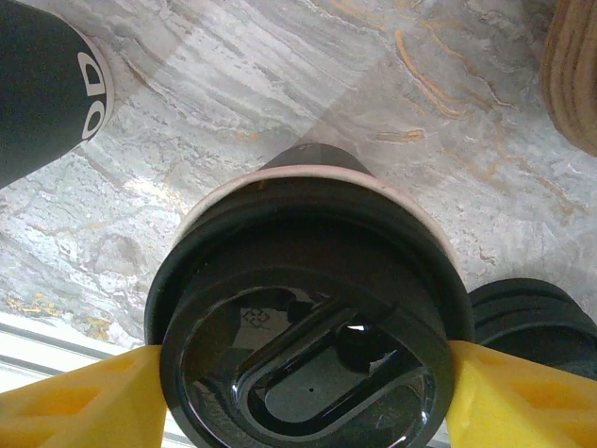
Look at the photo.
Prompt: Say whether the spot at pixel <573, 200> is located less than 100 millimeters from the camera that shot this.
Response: no

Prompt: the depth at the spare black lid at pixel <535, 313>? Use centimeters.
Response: approx. 19.3 centimeters

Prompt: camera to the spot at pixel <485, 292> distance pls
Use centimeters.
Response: approx. 21.7 centimeters

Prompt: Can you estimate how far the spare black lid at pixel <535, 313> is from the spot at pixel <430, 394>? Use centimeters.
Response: approx. 14.4 centimeters

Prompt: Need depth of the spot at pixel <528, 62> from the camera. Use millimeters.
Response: approx. 175 millimeters

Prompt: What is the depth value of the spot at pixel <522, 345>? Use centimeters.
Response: approx. 18.7 centimeters

